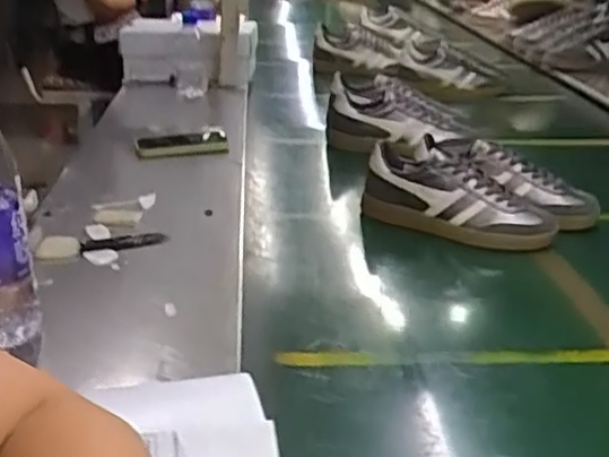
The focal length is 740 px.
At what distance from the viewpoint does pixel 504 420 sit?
0.612m

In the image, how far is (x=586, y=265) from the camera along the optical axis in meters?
1.135

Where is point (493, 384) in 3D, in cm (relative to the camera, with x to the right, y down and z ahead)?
(16.9, 13.9, 66.2)

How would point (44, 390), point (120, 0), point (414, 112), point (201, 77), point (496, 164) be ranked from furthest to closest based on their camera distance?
point (120, 0) → point (201, 77) → point (414, 112) → point (496, 164) → point (44, 390)

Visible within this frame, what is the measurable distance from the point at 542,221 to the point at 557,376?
0.288 metres

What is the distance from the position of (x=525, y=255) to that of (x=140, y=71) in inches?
36.48

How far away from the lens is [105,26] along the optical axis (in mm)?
2327

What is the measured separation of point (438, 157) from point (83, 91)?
1.777m

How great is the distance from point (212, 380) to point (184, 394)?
0.098ft

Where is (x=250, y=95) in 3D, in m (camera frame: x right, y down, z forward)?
(-0.115, -0.283, 1.566)

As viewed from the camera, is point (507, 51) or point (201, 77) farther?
point (507, 51)

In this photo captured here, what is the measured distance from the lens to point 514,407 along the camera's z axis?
2.050 feet

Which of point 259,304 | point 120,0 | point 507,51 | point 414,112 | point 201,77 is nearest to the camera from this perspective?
point 259,304

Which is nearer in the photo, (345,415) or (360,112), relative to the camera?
(345,415)

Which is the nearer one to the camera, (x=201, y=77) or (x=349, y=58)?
(x=201, y=77)

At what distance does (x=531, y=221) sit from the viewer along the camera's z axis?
89.5 cm

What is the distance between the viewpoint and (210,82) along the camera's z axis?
1.539 meters

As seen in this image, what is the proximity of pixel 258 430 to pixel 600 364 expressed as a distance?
34.5 centimetres

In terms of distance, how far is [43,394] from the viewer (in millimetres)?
307

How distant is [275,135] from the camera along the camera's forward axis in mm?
1388

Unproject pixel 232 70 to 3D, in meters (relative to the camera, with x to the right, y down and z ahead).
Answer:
(-0.149, -0.325, 1.515)

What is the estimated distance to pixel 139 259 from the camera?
804 millimetres

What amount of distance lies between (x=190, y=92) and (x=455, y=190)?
75.4cm
